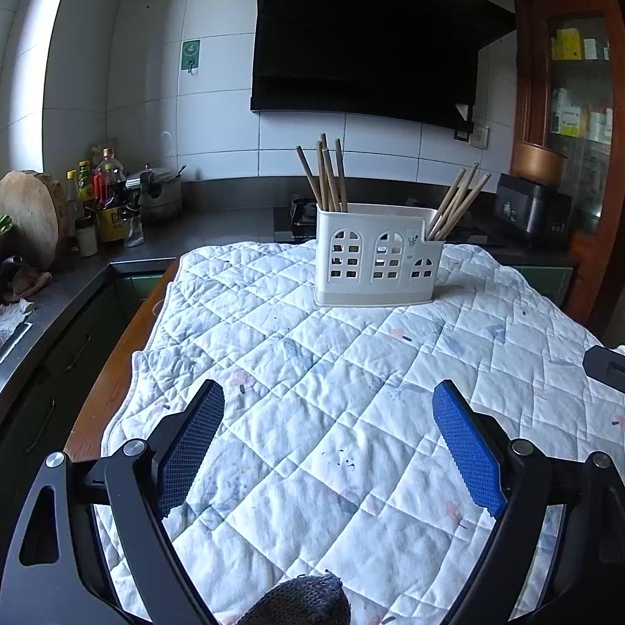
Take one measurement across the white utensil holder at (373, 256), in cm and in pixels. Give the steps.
Real span ≈ 15.7 cm
Edges: (378, 306), (380, 205)
Span in the image = √((380 - 378)² + (306 - 205)²) = 101 px
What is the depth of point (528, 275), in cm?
89.0
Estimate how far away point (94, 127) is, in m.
0.77
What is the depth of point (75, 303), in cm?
48.5
